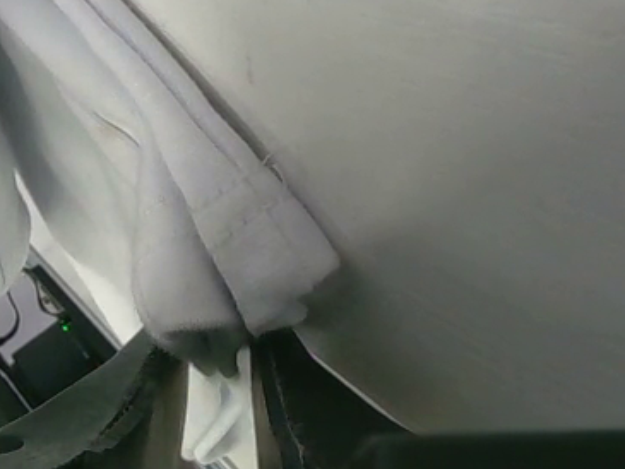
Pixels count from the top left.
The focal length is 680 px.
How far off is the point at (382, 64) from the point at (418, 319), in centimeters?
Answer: 3.9 cm
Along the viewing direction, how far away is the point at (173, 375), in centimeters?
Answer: 12.0 cm
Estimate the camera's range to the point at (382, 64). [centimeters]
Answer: 7.3 cm
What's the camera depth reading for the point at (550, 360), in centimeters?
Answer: 8.1 cm
